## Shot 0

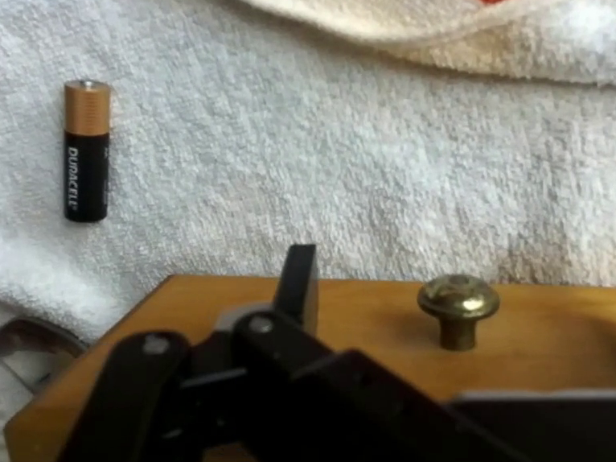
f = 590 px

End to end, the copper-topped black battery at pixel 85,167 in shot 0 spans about 5.0 centimeters.
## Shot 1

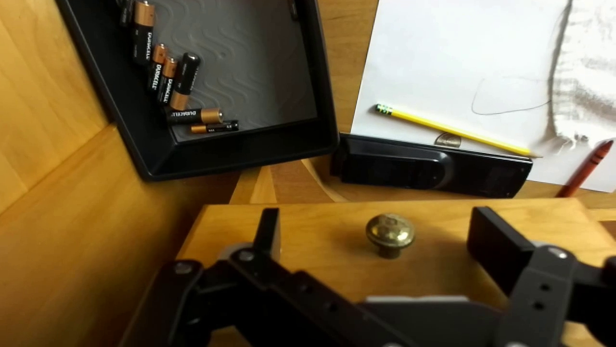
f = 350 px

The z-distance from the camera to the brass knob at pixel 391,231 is 15.3 centimeters.
